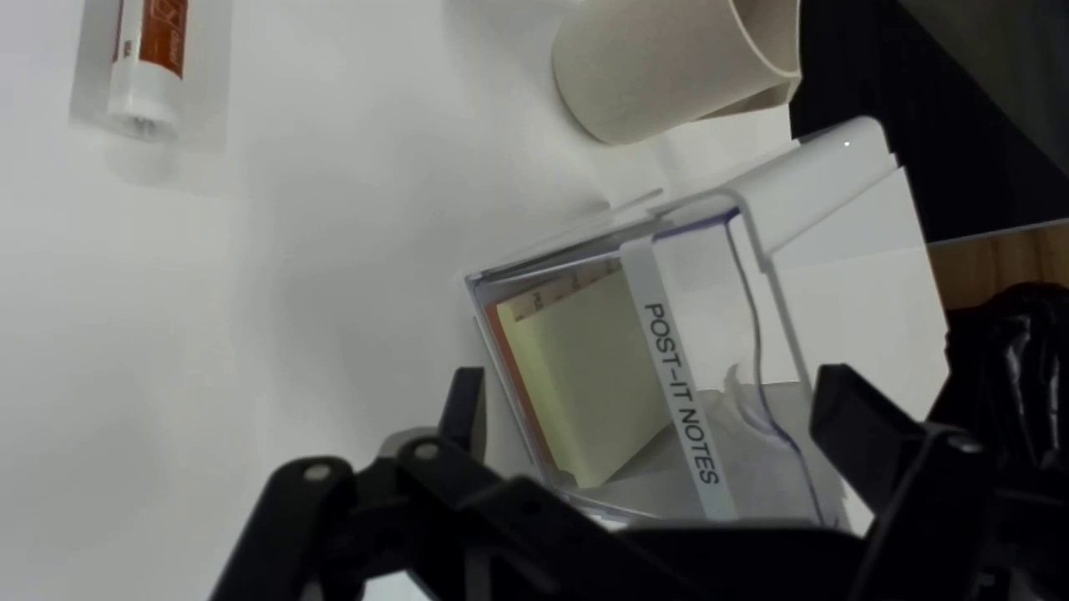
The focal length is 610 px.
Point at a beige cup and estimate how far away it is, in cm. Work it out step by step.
Pixel: (666, 63)
Edge pixels: (554, 71), (800, 71)
Size in pixels = 800 - 554 = 246 px
Real size ≈ 11.7 cm
Depth = focal length * real size / size in pixels = 610 * 11.7 / 246 = 29.0 cm
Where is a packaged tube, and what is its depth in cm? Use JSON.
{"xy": [150, 40], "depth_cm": 18.0}
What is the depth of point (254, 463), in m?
0.20
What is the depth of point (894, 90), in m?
2.80
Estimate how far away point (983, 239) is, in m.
1.58
